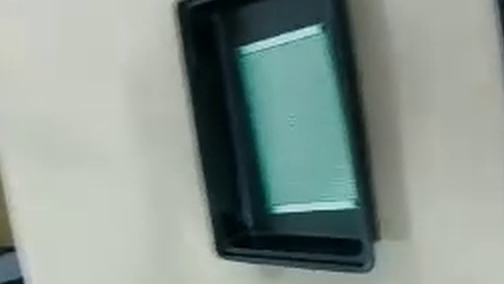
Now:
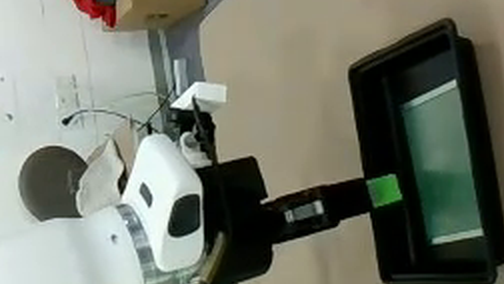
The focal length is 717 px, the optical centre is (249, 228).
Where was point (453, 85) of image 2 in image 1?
[313, 31]
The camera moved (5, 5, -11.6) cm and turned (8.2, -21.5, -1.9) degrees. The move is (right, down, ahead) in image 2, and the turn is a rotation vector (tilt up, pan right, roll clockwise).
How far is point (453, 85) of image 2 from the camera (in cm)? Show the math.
In image 1: (313, 31)
Lens distortion: too large to triangulate
Depth by eye ≈ 52.2 cm
